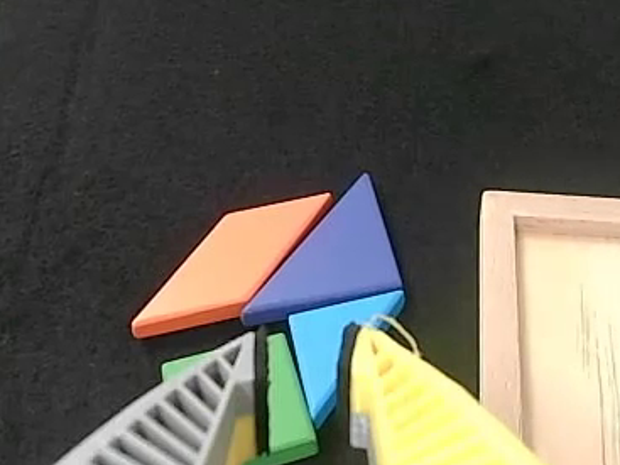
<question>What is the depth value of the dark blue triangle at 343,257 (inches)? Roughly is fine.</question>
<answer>The camera is 9 inches from the dark blue triangle at 343,257.</answer>
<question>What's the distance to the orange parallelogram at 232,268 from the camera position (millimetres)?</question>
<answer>Around 226 millimetres.</answer>
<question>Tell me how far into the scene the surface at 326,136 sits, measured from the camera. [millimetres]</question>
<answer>I'd say 271 millimetres.</answer>
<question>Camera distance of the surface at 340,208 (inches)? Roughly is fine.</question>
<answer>9 inches from the camera.</answer>
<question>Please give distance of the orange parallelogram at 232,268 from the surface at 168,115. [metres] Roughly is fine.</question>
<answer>My estimate is 0.08 metres.</answer>
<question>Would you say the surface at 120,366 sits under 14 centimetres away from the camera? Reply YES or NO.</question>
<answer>NO</answer>
